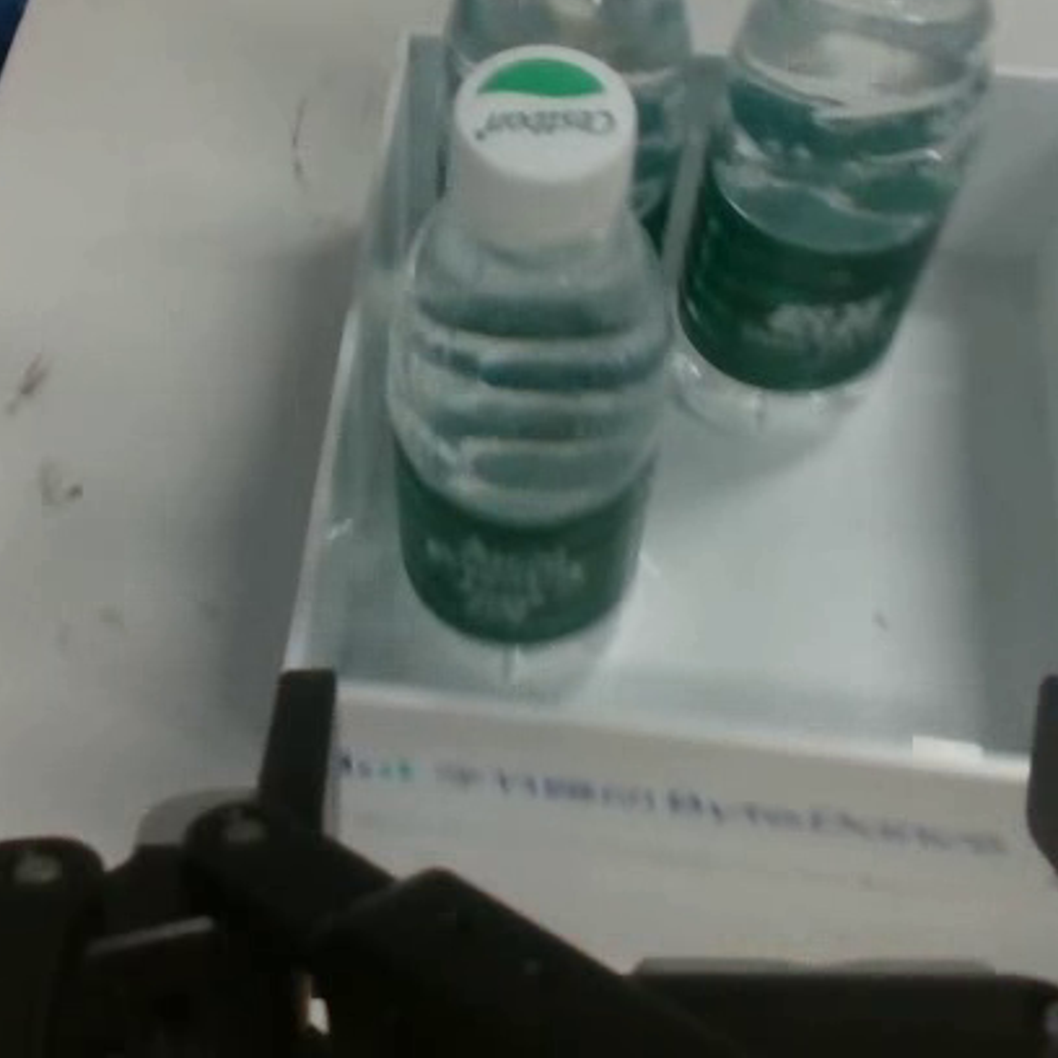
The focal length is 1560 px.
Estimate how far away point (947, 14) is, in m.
0.33
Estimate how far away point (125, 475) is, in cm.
45.3
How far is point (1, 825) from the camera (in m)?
0.40
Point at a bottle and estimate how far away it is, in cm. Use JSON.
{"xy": [527, 369], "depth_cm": 29.9}
